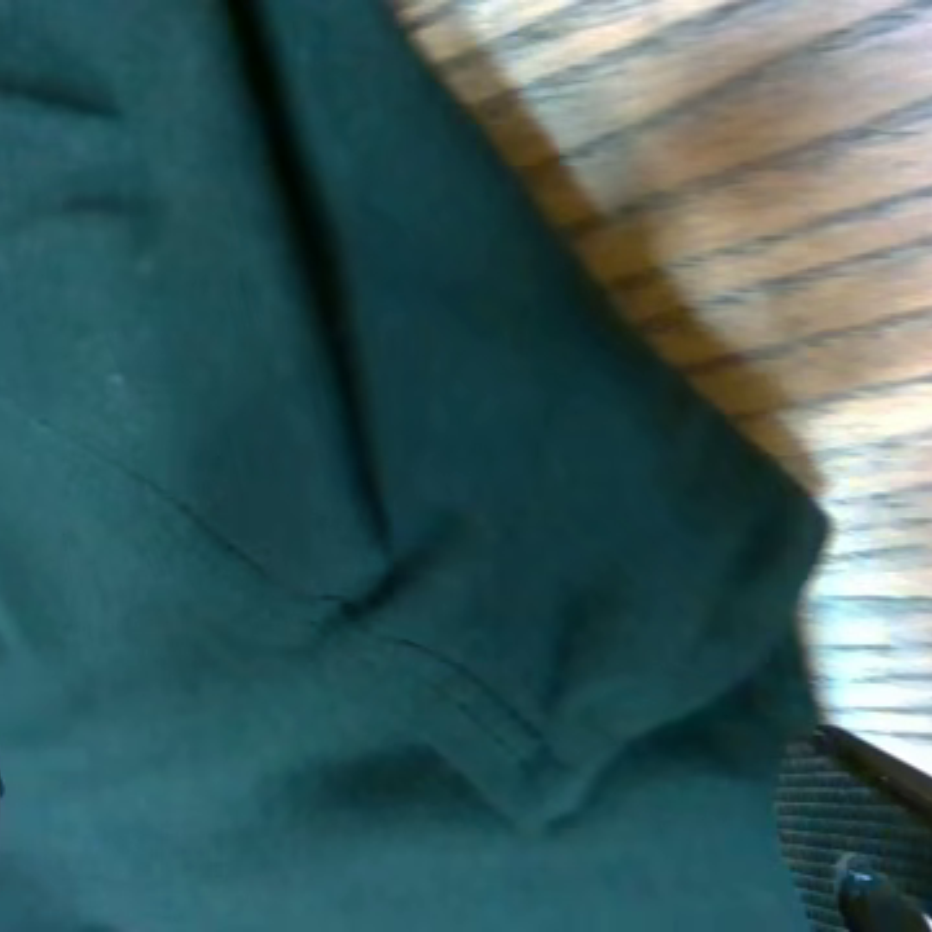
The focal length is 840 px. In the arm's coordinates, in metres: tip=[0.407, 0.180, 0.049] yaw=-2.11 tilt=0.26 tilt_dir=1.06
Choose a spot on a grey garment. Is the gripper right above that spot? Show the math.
Grey garment: pixel (130, 438)
Where the gripper would land: (471, 533)
Gap right in the picture ≈ -0.064 m
Gap up in the picture ≈ 0.011 m
Picture right, in the arm's axes = (cos(yaw), sin(yaw)) = (cos(-2.11), sin(-2.11)) = (-0.513, -0.858)
Picture up, in the arm's axes = (-sin(yaw), cos(yaw)) = (0.858, -0.513)
Move = gap right × picture right + gap up × picture up = -0.064 × (-0.513, -0.858) + 0.011 × (0.858, -0.513) = (0.042, 0.049) m
Goal = tip + move = (0.407, 0.180) + (0.042, 0.049) = (0.449, 0.229) m
Length of the move = √(0.042² + 0.049²) = 0.065 m
Lined up (within 0.02 m)? 0.065 ≥ 0.02, so no
